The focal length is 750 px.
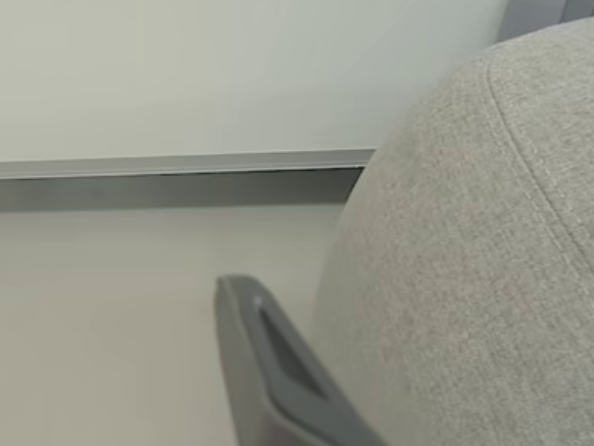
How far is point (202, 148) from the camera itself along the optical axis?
68.2 cm

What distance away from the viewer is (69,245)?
686mm

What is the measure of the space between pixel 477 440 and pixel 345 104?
444 millimetres

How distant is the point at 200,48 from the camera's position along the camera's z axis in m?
0.615

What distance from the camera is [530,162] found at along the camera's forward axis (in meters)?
0.308

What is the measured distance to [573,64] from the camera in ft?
1.113

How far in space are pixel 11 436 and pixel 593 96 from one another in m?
0.431

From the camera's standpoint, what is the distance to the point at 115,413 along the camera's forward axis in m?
0.566

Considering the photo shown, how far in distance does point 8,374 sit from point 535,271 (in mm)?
433

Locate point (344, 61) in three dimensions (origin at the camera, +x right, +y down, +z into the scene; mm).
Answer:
(35, -129, 651)

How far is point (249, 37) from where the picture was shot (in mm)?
617

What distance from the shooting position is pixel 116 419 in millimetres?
562

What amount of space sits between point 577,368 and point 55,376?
1.402ft

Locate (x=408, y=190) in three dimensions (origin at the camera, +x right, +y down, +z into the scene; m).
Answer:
(0.044, -0.014, 0.350)

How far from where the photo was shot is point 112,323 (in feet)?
2.059

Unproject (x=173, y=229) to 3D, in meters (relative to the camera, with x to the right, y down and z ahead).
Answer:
(-0.113, 0.007, 0.719)
